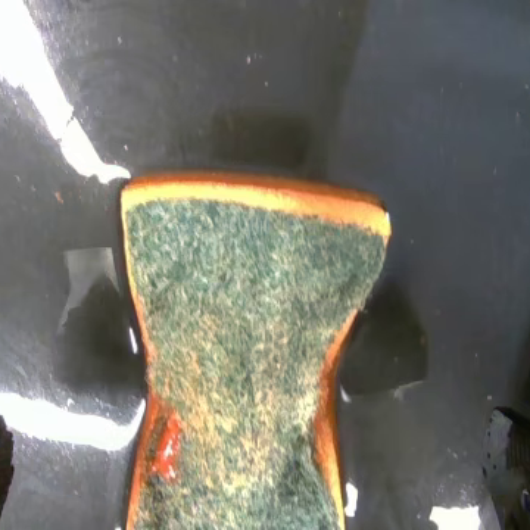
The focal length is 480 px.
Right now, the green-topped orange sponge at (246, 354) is 1.6 centimeters from the gripper tips.
